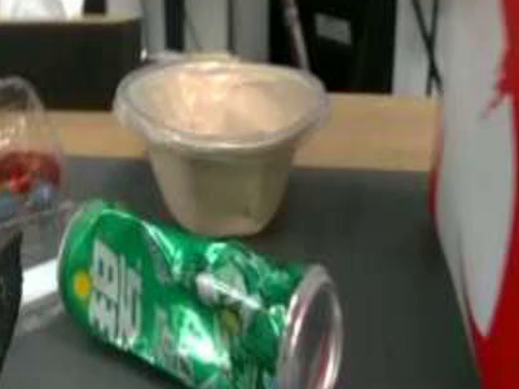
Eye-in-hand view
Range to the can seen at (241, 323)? approx. 29.3cm
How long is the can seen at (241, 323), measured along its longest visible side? approx. 16.1cm
